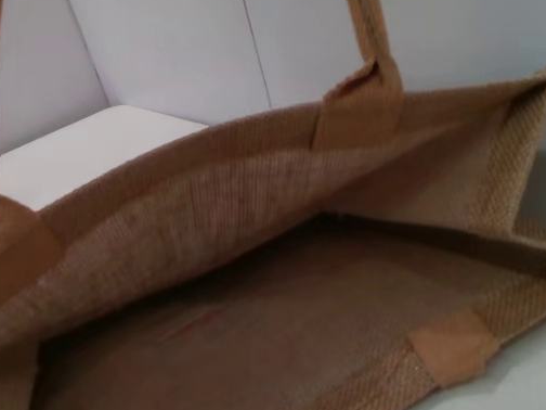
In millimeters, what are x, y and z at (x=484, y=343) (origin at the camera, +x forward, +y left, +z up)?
(270, -88, -57)

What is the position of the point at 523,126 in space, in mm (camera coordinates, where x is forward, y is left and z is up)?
(269, -102, 32)

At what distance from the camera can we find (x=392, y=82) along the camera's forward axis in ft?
0.813

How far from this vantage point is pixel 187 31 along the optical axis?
2.095 feet

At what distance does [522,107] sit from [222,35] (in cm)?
37.6

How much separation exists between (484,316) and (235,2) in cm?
37.0

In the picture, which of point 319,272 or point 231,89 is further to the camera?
point 231,89

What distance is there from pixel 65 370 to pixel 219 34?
14.03 inches

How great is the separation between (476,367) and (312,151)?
0.359 feet

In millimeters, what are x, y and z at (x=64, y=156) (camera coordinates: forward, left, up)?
(741, 232, 53)

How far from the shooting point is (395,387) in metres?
0.263

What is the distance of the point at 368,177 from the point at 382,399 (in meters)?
0.120

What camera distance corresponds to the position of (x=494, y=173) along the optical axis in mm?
277

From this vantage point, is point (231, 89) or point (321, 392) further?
point (231, 89)

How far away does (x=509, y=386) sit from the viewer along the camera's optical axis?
0.256 m

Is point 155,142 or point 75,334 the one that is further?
point 155,142

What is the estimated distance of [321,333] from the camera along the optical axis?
31.1 cm

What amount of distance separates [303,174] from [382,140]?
37 mm

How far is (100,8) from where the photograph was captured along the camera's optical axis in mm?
764

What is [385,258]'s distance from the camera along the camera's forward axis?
35.2 centimetres

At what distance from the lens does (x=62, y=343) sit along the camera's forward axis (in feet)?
1.196
